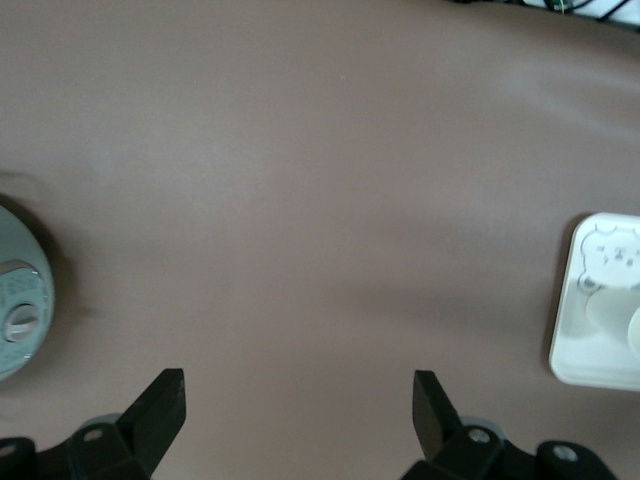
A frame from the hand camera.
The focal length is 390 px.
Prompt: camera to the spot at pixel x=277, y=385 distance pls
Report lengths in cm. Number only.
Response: 50.7

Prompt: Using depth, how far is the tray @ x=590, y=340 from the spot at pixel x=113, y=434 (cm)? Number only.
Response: 56.9

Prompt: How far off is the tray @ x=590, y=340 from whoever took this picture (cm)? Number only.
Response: 50.0

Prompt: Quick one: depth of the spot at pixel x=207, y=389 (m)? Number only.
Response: 0.506

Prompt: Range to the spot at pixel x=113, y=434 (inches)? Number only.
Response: 4.3

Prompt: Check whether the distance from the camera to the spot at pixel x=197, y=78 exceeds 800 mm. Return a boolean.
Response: false

